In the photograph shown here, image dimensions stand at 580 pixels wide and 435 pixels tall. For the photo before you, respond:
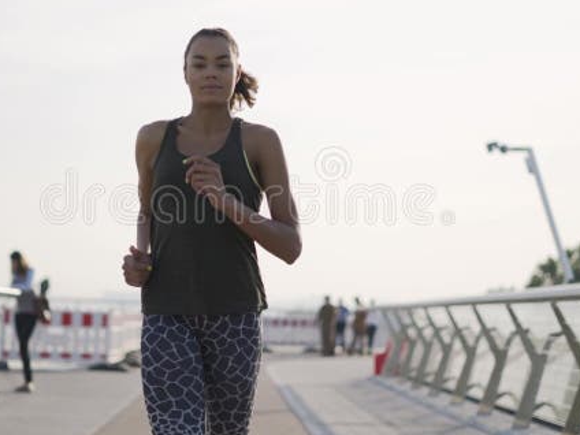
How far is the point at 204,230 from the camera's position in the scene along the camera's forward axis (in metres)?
4.26

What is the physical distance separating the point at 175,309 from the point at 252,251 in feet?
1.11

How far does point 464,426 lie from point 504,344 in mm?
863

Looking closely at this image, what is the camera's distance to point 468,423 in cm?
1298

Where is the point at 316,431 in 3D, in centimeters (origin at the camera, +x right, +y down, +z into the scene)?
(24, 193, 1222)

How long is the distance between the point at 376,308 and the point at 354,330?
1731cm

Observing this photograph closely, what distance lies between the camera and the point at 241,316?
4.28 metres

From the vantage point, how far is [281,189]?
4.37 meters

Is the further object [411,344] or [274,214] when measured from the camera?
[411,344]

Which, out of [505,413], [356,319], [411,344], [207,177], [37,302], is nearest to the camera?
[207,177]

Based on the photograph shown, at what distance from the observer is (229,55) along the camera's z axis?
4398 mm

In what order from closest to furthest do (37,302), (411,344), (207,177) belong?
(207,177) < (37,302) < (411,344)

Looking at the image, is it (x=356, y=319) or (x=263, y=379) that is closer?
(x=263, y=379)

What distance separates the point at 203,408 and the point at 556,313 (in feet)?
20.5

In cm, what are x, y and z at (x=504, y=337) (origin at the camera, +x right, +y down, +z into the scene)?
(202, 113, 1285)

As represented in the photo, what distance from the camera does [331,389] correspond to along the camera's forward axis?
19815 millimetres

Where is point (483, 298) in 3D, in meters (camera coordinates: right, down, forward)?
(1.86, 0.78, 13.04)

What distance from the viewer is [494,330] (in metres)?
13.4

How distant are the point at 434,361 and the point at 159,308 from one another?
1405 cm

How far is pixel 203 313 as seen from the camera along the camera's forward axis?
422 centimetres

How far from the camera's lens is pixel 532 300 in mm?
10457

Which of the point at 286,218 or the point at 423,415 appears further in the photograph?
the point at 423,415

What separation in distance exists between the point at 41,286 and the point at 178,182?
45.4 feet
